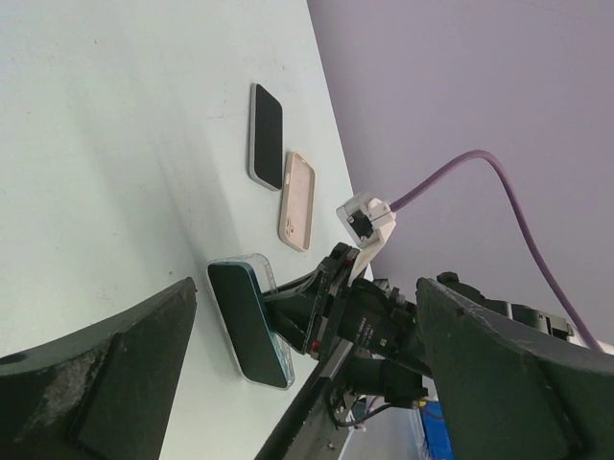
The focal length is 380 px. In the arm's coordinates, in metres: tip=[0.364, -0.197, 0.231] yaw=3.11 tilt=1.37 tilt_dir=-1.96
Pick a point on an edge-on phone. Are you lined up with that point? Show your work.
Edge-on phone: pixel (267, 114)
Where the gripper would land if lowered vertically: (34, 304)
Error right in the picture ≈ 0.248 m
Error up in the picture ≈ 0.291 m
Picture right, in the arm's axes = (cos(yaw), sin(yaw)) = (cos(3.11), sin(3.11)) = (-1.000, 0.032)
Picture up, in the arm's axes = (-sin(yaw), cos(yaw)) = (-0.032, -1.000)
Move = error right × picture right + error up × picture up = 0.248 × (-1.000, 0.032) + 0.291 × (-0.032, -1.000) = (-0.257, -0.283) m
Goal = tip + move = (0.364, -0.197) + (-0.257, -0.283) = (0.107, -0.480) m
Distance to move = √((-0.257)² + (-0.283)²) = 0.382 m
Lined up (within 0.02 m)? 0.382 ≥ 0.02, so no
